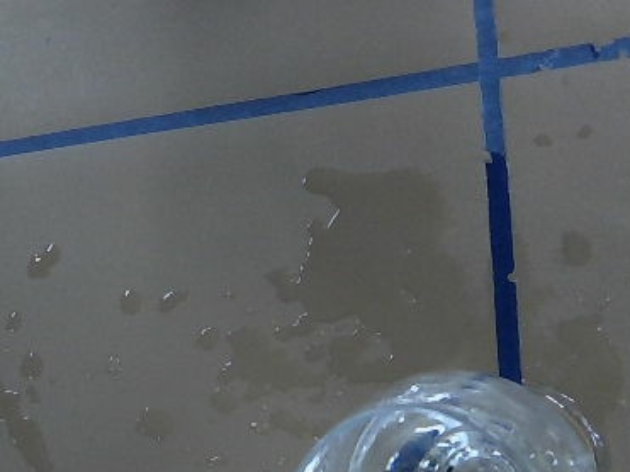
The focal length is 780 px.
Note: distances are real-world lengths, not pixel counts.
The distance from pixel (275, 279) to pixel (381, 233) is 0.060m.
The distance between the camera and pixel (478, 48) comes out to 0.389m.
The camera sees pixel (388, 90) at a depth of 0.402m.
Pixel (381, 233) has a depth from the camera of 0.390m.
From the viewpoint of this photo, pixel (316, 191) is 0.406m away.
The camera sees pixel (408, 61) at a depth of 0.400m.
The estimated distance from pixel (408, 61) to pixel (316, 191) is 0.081m.
